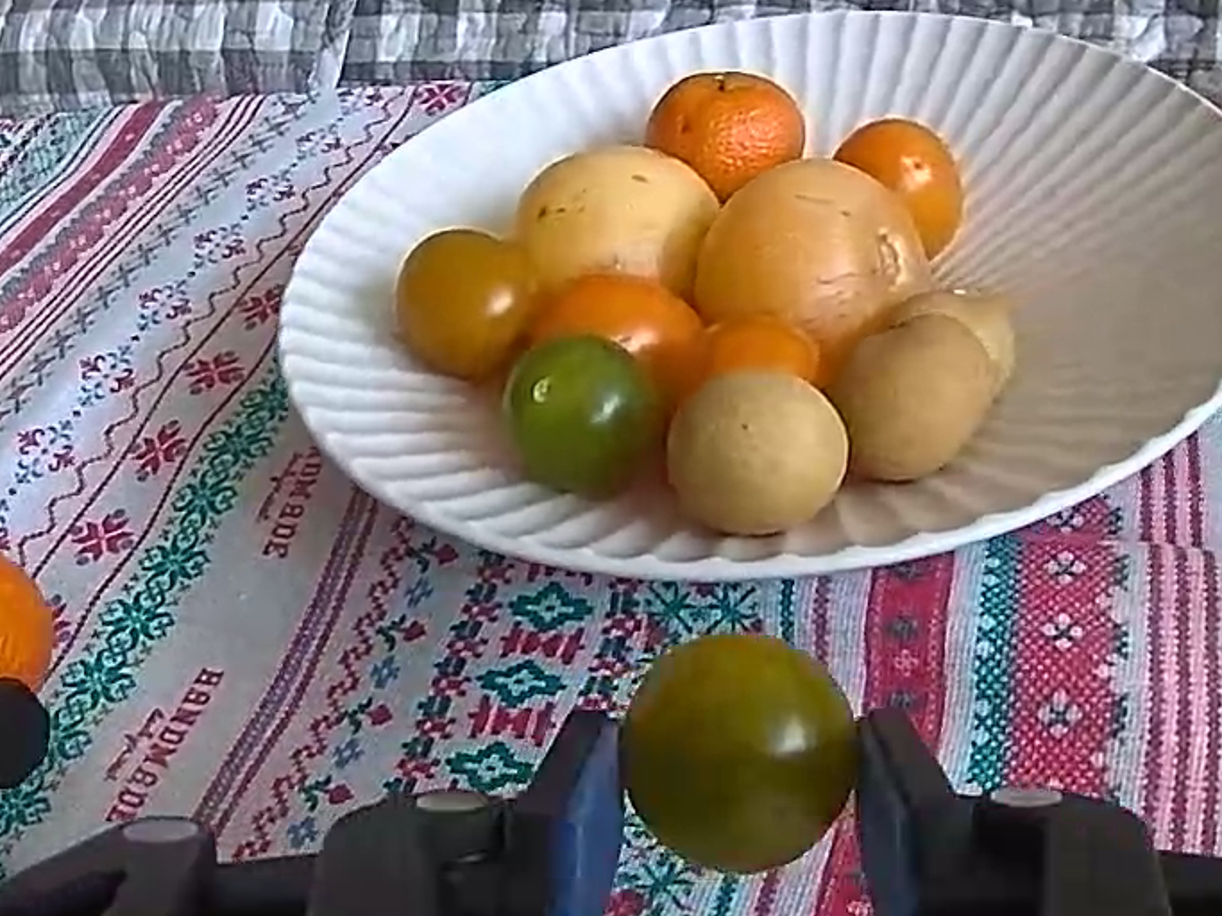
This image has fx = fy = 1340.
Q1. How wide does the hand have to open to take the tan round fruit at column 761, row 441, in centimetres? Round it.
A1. 3 cm

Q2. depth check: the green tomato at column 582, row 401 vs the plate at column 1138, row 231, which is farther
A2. the plate

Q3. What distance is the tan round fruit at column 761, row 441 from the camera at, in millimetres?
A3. 201 mm

